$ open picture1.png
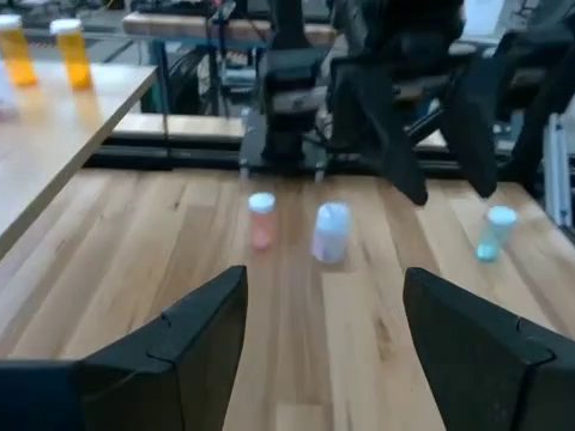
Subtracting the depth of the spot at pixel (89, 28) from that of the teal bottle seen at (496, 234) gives -4.072 m.
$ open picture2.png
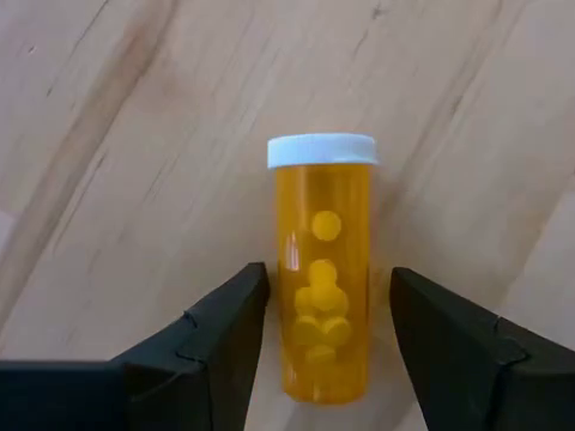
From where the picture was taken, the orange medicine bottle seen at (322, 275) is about 0.091 m away.
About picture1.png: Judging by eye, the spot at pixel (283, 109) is 0.508 m from the camera.
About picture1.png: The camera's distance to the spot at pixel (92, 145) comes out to 0.324 m.
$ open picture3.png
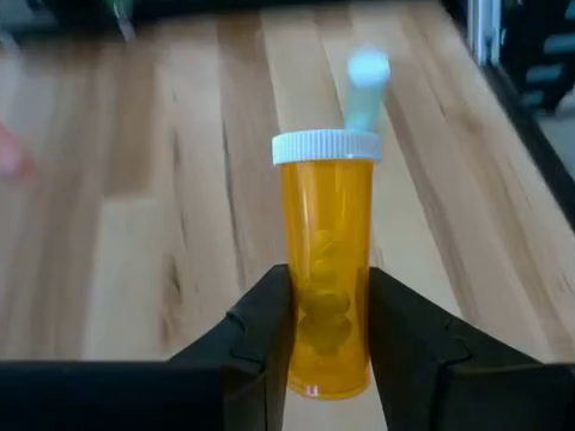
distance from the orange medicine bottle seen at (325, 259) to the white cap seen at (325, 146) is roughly 0.025 m
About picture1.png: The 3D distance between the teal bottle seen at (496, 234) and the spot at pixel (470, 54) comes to 0.244 m.
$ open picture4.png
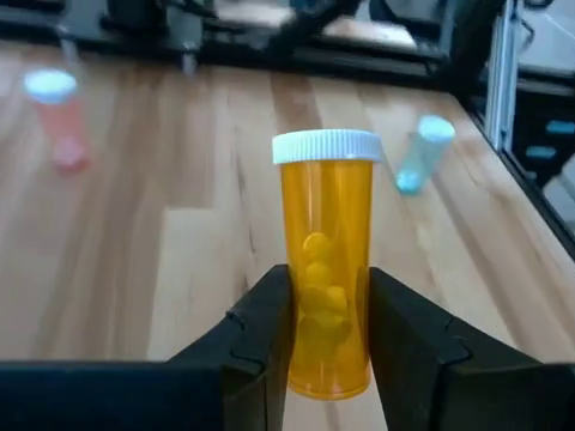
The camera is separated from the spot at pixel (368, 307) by 0.094 m.
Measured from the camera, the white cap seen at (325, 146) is 0.086 m away.
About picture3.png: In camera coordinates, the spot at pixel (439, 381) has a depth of 0.062 m.
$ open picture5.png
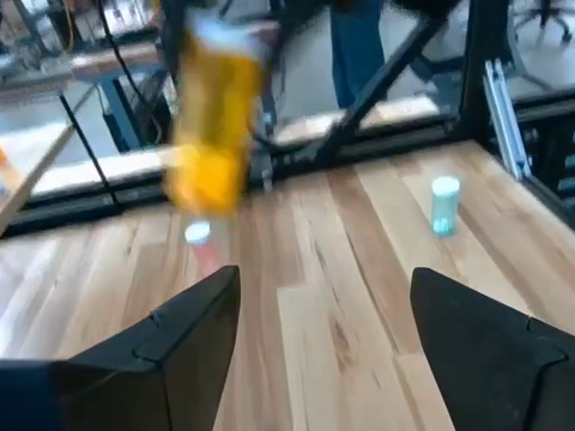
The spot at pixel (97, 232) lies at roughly 0.531 m from the camera.
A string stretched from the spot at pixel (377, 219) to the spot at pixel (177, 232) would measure 0.251 m.
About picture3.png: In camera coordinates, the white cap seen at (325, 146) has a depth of 0.086 m.
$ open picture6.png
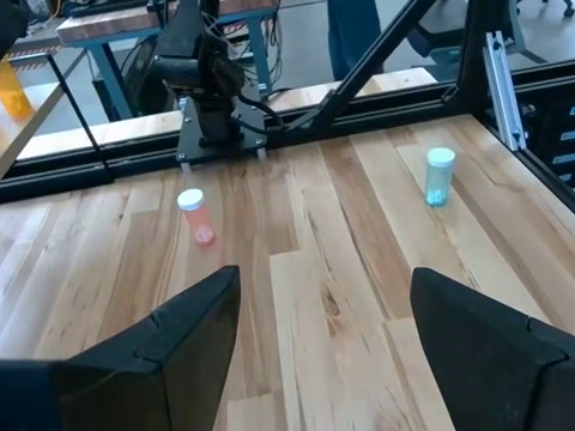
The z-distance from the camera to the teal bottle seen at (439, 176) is 0.394 m.
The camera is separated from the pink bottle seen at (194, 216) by 0.397 m.
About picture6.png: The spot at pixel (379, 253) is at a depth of 0.381 m.
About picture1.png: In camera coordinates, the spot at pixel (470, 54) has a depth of 0.230 m.
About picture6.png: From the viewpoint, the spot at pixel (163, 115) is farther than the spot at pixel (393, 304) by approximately 0.333 m.
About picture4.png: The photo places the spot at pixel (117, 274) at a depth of 0.223 m.
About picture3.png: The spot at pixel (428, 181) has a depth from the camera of 0.273 m.
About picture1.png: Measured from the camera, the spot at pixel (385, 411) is 0.293 m away.
